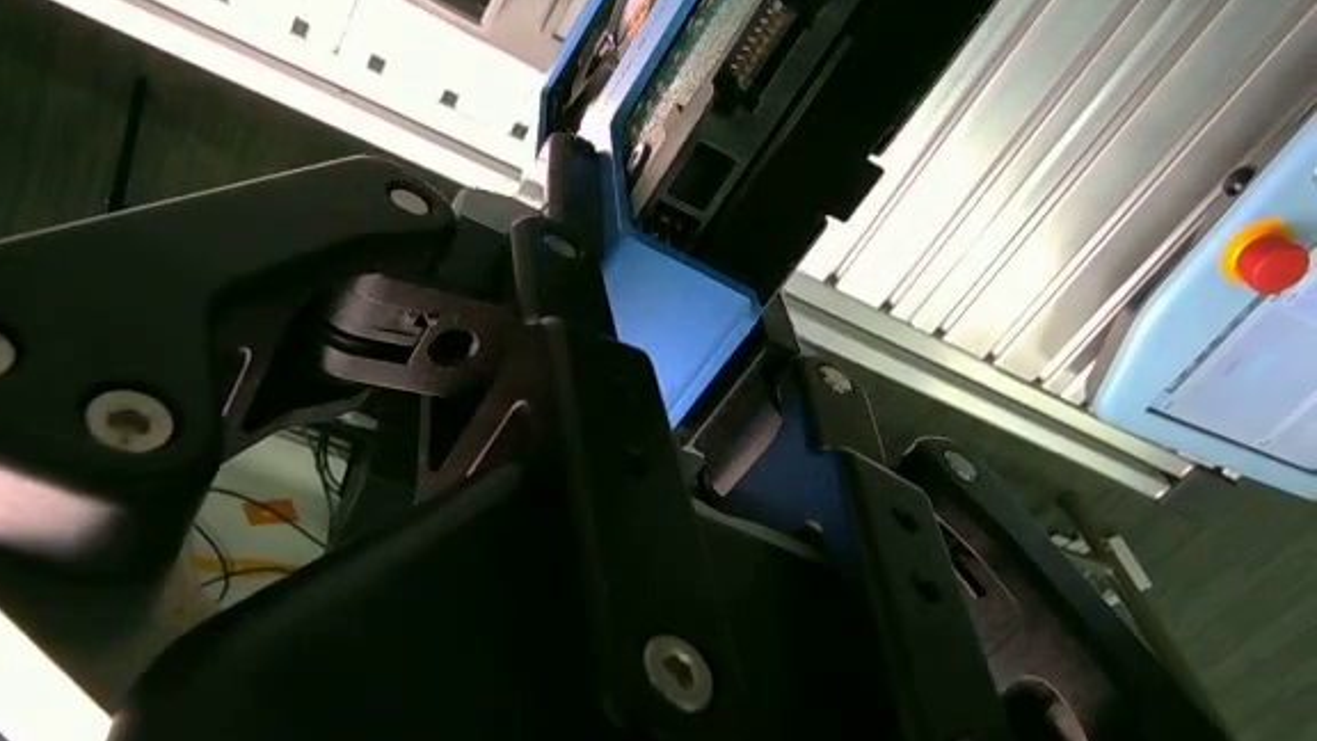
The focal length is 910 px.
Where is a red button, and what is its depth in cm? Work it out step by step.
Position in the image: (1274, 261)
Opposite edges: (1260, 236), (1287, 290)
Apparent span = √((1287 - 1260)² + (290 - 236)²) = 60 px
Physical span ≈ 3.0 cm
Depth = focal length × physical span / apparent span = 910 × 3.0 / 60 = 45.5 cm
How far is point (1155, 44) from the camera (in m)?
0.452
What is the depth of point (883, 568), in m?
0.090
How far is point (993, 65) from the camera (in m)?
0.456
